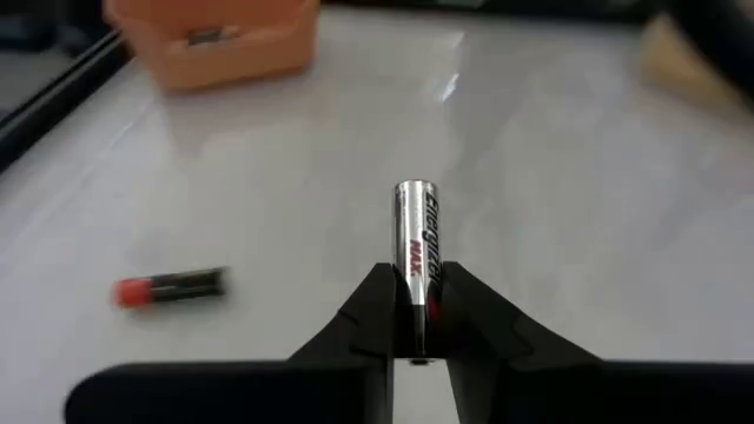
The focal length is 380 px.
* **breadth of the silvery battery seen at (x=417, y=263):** 1 cm.
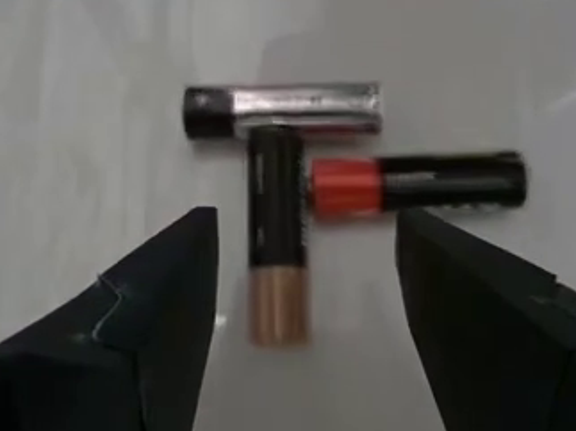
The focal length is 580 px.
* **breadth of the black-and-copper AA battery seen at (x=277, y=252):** 1 cm.
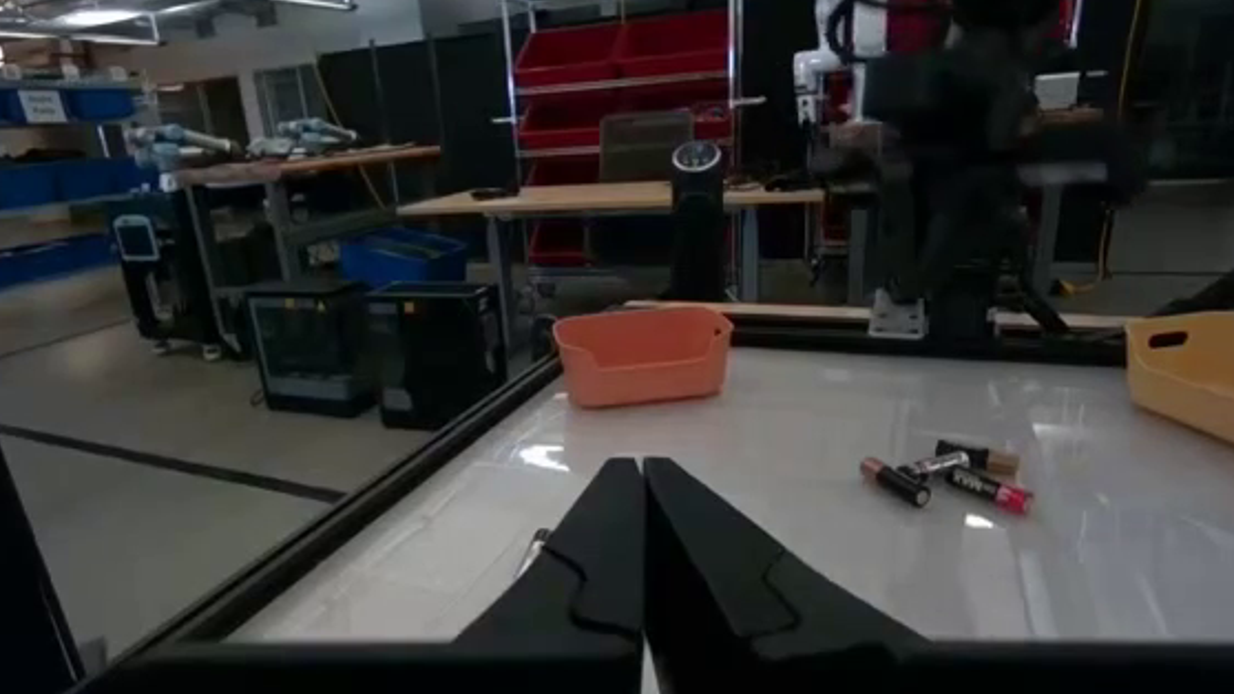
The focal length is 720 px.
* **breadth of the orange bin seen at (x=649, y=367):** 14 cm.
